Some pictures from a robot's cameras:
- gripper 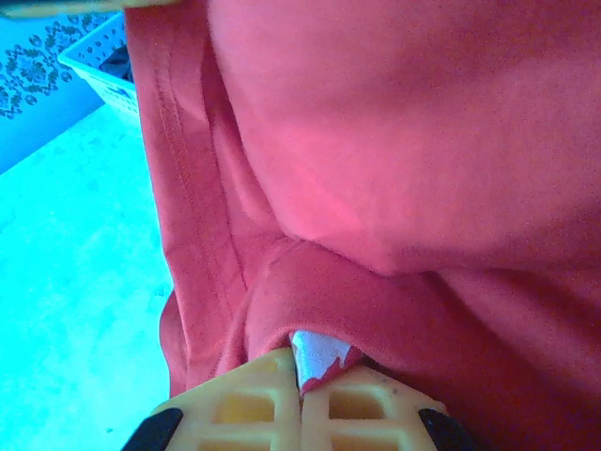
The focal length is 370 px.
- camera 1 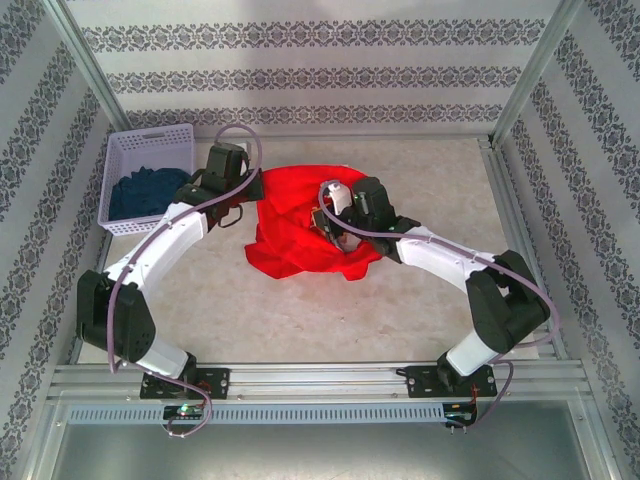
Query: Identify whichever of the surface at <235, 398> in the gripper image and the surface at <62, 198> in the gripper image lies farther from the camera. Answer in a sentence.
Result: From the camera's viewpoint, the farther of the surface at <235, 398> in the gripper image and the surface at <62, 198> in the gripper image is the surface at <62, 198> in the gripper image.
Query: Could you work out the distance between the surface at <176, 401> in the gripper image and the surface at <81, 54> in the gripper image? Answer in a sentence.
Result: The 3D distance between the surface at <176, 401> in the gripper image and the surface at <81, 54> in the gripper image comes to 57.9cm.
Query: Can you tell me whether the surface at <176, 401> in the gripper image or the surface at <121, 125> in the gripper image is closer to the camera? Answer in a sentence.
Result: Between the surface at <121, 125> in the gripper image and the surface at <176, 401> in the gripper image, the nearer to the camera turns out to be the surface at <176, 401> in the gripper image.
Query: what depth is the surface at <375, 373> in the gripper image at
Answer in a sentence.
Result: Measured from the camera, the surface at <375, 373> in the gripper image is 7.5cm away.
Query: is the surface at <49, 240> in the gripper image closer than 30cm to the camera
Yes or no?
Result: no
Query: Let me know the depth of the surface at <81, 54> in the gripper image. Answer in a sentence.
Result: The range from the camera to the surface at <81, 54> in the gripper image is 49.8cm.
